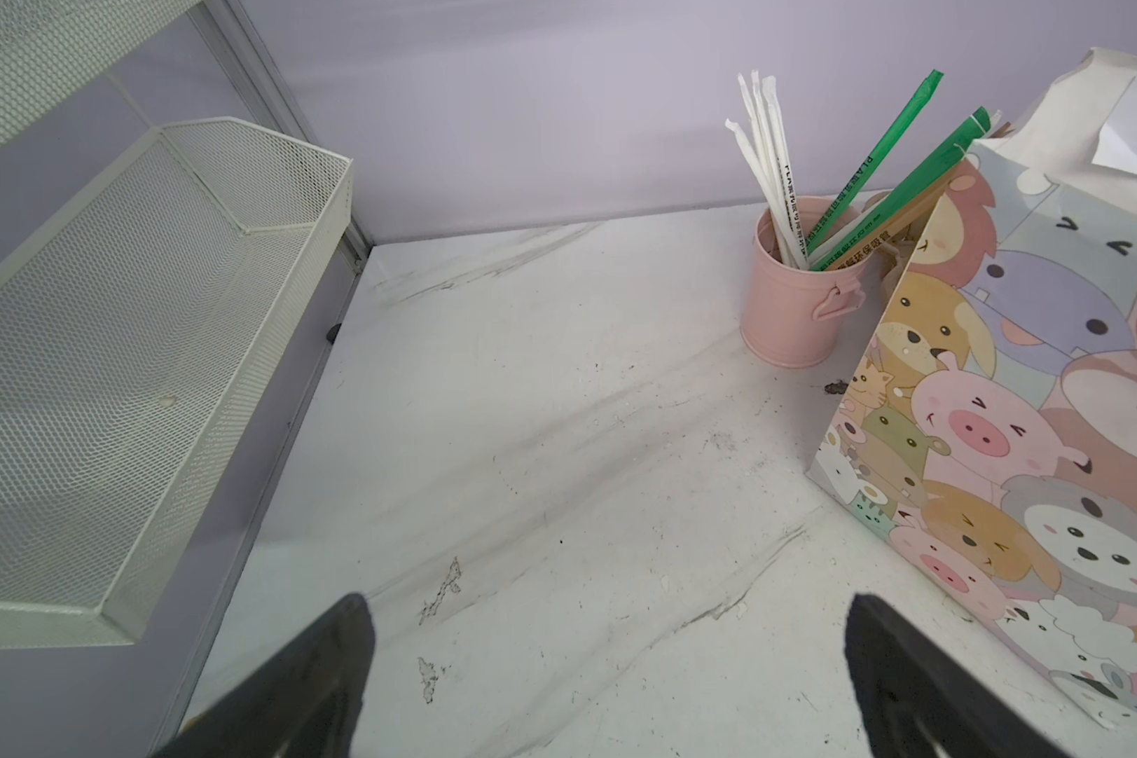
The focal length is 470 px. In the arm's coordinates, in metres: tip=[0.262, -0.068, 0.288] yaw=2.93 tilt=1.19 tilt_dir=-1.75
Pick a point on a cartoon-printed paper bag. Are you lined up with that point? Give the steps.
Cartoon-printed paper bag: at (1063, 438)
Going straight down, the gripper lands at: (653, 746)
Error right in the image ≈ 0.183 m
Error up in the image ≈ 0.079 m
Image right, in the arm's axes = (cos(yaw), sin(yaw)) = (cos(2.93), sin(2.93)) = (-0.978, 0.210)
Image up, in the arm's axes = (-sin(yaw), cos(yaw)) = (-0.210, -0.978)
Move = error right * image right + error up * image up = 0.183 * (-0.978, 0.210) + 0.079 * (-0.210, -0.978) = (-0.196, -0.039) m
Target = tip + move = (0.262, -0.068) + (-0.196, -0.039) = (0.066, -0.107) m
Length of the move = sqrt((-0.196)^2 + (-0.039)^2) = 0.200 m
Lined up (within 0.02 m)? 0.200 >= 0.02, so no
